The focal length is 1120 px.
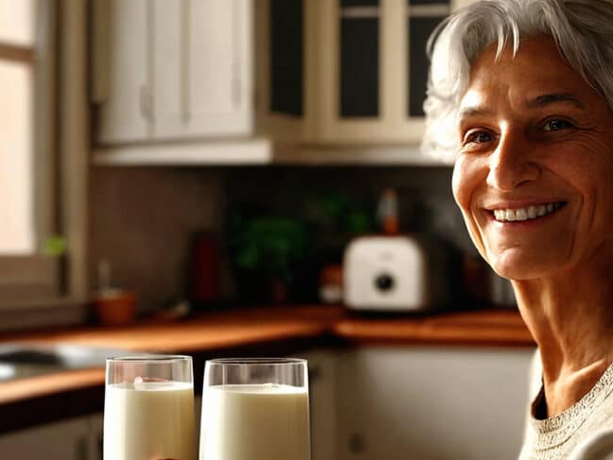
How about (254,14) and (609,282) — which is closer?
(609,282)

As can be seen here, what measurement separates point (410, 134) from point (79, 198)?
3.52ft

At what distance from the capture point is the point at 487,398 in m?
3.17

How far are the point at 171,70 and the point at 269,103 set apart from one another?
332 millimetres

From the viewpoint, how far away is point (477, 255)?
3.99 meters

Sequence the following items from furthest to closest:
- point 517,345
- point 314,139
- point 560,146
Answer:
point 314,139 → point 517,345 → point 560,146

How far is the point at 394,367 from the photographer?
3.27 m

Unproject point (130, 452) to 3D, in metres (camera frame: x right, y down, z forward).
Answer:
(-0.16, 0.20, 1.02)

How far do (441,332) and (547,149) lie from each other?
203cm

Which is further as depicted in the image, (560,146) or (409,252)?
(409,252)

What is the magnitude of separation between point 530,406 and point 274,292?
9.21ft

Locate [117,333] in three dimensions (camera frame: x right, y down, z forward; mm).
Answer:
(-546, 299, 3245)

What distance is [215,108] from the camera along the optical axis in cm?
345

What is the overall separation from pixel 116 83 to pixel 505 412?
5.23 ft

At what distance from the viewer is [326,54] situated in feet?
12.2

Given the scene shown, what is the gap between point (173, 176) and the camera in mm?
4041

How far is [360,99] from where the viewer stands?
369 cm

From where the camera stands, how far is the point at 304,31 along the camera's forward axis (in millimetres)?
3710

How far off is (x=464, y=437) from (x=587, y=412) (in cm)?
207

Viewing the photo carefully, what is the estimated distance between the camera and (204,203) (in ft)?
13.8

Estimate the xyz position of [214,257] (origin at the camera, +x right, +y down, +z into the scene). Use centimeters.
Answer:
(-34, 10, 411)

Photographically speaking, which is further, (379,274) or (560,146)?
(379,274)

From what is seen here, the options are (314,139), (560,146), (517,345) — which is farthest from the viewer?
(314,139)
